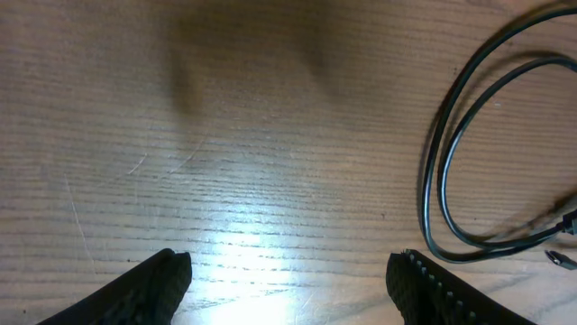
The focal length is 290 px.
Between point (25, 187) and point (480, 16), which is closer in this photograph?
point (25, 187)

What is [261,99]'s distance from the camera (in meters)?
0.16

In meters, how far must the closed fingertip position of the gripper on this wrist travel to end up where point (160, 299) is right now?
0.04

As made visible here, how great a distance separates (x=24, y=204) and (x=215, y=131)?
0.335ft

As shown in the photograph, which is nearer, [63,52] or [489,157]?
[63,52]

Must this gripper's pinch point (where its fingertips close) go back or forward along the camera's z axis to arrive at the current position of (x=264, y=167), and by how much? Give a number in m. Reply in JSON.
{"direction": "forward", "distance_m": 0.070}

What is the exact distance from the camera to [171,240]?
16.6 cm

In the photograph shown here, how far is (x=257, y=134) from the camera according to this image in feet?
0.53

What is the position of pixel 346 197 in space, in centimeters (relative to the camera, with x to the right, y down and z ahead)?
(3.4, 2.1, 18.0)

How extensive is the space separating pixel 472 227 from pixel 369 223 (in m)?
0.08

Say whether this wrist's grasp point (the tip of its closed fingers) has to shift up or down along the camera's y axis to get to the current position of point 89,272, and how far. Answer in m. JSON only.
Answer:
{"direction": "down", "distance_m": 0.027}

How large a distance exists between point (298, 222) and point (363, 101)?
0.265 ft

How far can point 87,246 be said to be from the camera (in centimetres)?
15.7

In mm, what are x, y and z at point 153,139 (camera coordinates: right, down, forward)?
(-70, -12, 150)

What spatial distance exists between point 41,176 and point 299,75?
14.0cm

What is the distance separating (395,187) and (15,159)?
20.5 cm

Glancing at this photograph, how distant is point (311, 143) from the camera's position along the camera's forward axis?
16.7 cm

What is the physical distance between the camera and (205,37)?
14.3 centimetres

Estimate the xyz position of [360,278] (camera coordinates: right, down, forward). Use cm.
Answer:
(4.7, 7.8, 19.8)

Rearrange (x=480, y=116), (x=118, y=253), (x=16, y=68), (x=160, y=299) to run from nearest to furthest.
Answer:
(x=160, y=299)
(x=16, y=68)
(x=118, y=253)
(x=480, y=116)

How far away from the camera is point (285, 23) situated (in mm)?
148

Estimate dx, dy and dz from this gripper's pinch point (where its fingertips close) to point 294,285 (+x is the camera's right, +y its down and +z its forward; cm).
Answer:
(0.3, 4.6, 9.4)

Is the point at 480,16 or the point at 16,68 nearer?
the point at 16,68

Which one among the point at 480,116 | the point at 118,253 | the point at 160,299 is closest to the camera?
the point at 160,299

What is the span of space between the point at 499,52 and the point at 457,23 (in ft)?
0.11

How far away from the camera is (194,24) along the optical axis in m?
0.14

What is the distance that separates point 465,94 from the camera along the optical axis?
0.584 feet
